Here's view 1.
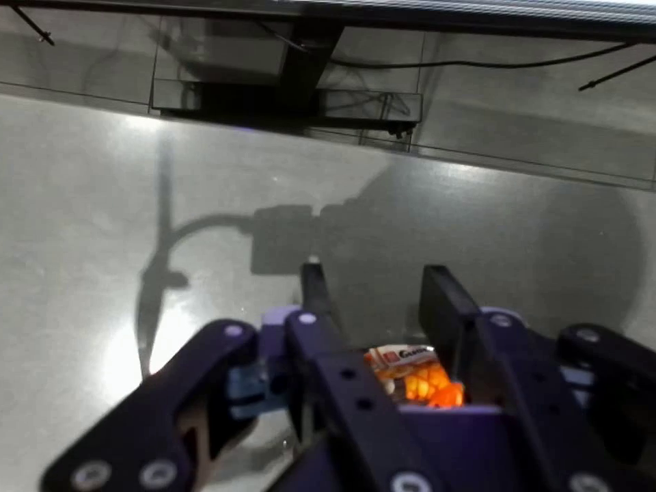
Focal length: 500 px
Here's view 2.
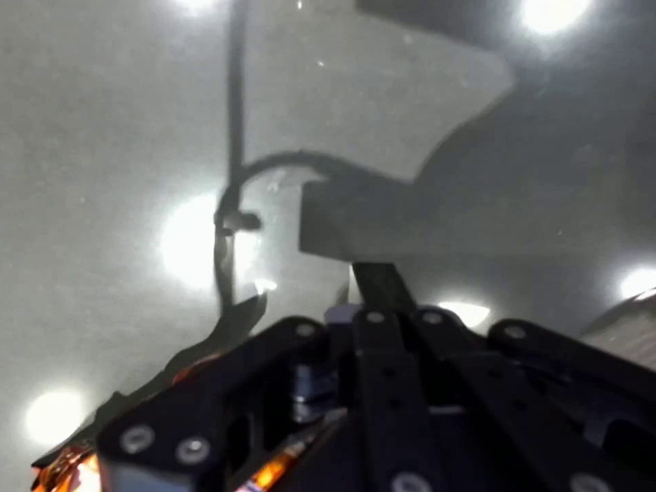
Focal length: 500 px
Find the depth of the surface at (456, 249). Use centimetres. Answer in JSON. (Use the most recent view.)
{"answer_cm": 21}

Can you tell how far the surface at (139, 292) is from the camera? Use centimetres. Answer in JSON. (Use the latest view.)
{"answer_cm": 22}

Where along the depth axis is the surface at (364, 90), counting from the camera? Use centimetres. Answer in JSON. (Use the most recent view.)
{"answer_cm": 20}

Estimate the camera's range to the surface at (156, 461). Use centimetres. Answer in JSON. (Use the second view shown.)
{"answer_cm": 8}

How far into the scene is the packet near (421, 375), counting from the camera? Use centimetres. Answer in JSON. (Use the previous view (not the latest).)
{"answer_cm": 21}

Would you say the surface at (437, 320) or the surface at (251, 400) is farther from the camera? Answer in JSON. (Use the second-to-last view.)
{"answer": "surface at (437, 320)"}

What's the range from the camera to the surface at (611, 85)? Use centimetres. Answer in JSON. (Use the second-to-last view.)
{"answer_cm": 121}

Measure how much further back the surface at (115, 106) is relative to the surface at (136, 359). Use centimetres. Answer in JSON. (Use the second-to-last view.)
{"answer_cm": 79}

